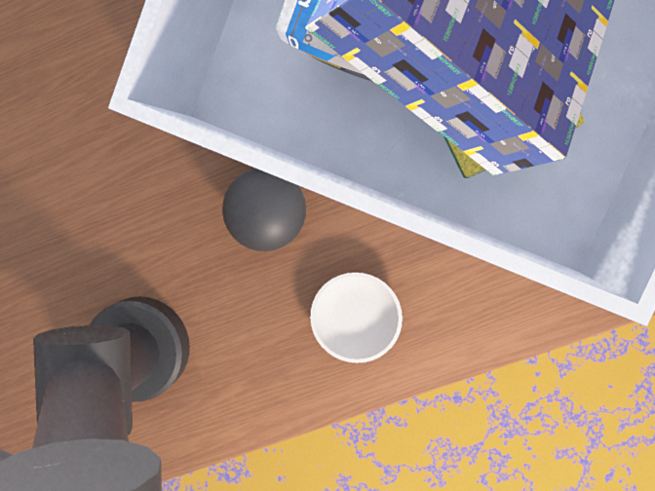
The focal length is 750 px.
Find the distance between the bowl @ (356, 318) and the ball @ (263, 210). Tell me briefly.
Straight-line distance, the bowl @ (356, 318) to the ball @ (263, 210): 14.5 cm.
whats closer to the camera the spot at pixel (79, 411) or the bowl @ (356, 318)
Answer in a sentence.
For the spot at pixel (79, 411) versus the bowl @ (356, 318), closer to the camera is the spot at pixel (79, 411).
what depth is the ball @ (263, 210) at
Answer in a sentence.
The range from the camera to the ball @ (263, 210) is 62.3 cm.
